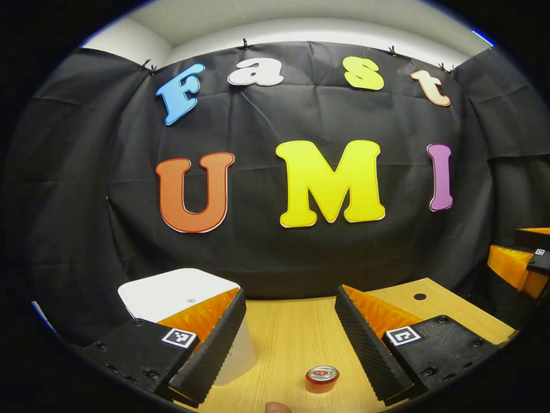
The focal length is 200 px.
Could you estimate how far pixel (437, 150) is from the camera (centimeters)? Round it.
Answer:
50
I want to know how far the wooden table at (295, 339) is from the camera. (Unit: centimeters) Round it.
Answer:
40
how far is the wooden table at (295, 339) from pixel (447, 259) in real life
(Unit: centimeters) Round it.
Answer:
69
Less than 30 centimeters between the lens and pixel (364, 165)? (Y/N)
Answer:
N
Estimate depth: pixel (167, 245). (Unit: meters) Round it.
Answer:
0.59
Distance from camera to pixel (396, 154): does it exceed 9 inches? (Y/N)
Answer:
Y
